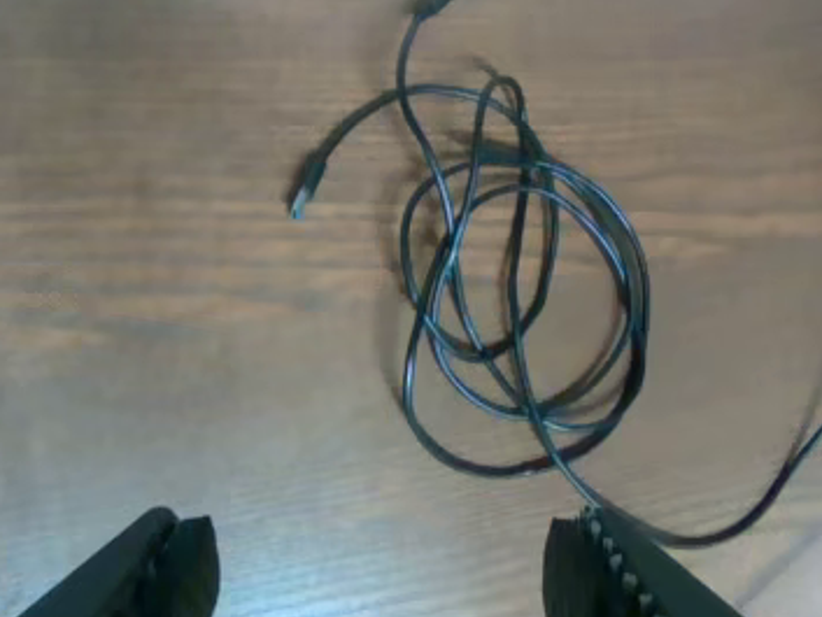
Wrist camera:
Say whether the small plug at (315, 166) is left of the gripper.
yes

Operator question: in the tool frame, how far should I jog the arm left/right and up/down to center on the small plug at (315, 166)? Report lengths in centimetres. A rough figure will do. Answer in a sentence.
In the gripper's own frame, pointing the fingers straight at the small plug at (315, 166) calls for a shift of 4 centimetres to the left and 5 centimetres down.

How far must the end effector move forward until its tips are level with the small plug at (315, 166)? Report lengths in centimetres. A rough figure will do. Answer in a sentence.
Projected onto the approach axis, the distance from the fingertips to the small plug at (315, 166) comes to 32 centimetres.

